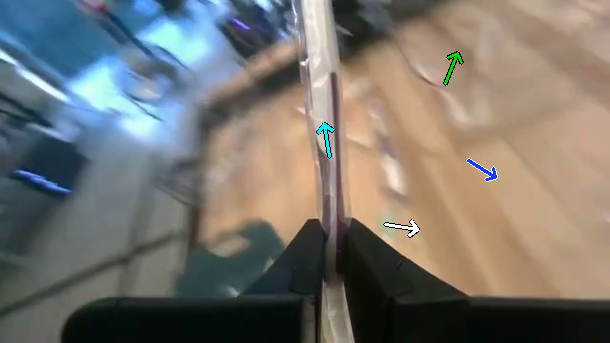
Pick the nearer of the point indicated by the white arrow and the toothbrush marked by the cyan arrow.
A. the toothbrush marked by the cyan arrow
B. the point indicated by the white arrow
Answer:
A.
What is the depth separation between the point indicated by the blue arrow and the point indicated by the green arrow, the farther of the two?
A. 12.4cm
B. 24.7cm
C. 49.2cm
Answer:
A.
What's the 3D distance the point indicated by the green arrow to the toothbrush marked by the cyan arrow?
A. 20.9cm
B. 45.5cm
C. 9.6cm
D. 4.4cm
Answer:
B.
